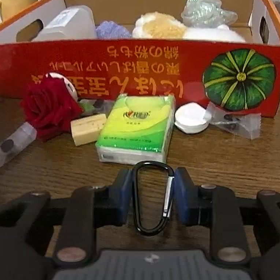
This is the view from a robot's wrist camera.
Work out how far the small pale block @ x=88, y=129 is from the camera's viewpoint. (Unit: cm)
~21.9 centimeters.

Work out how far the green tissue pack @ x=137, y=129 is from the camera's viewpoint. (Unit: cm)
~20.1 centimeters.

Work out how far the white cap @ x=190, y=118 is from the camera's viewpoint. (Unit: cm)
~21.8 centimeters.

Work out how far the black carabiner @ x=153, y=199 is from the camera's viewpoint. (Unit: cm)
~17.1 centimeters.

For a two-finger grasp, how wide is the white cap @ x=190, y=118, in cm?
~2.9 centimeters.

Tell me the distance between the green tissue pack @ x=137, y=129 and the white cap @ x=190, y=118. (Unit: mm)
~46 millimeters.

